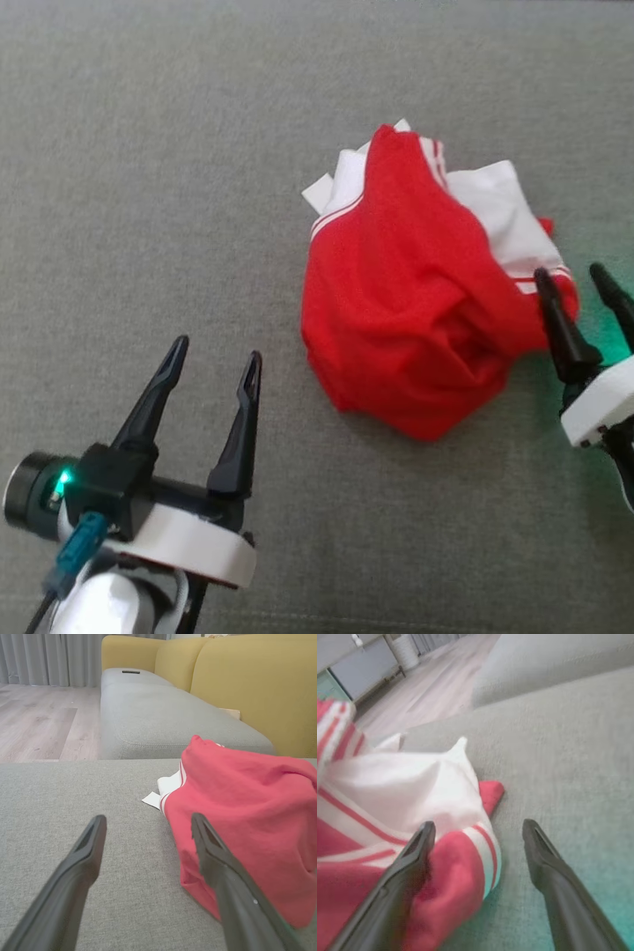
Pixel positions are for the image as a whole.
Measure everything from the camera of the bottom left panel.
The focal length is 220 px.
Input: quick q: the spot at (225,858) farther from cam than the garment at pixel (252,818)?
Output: no
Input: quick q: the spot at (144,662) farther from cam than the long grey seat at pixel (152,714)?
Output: yes
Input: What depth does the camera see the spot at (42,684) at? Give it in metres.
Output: 3.199 m
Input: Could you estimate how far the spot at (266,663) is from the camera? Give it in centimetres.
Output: 87.0 cm
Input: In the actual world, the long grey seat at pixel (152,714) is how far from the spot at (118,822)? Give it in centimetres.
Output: 61.6 cm
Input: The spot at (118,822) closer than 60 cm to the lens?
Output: yes
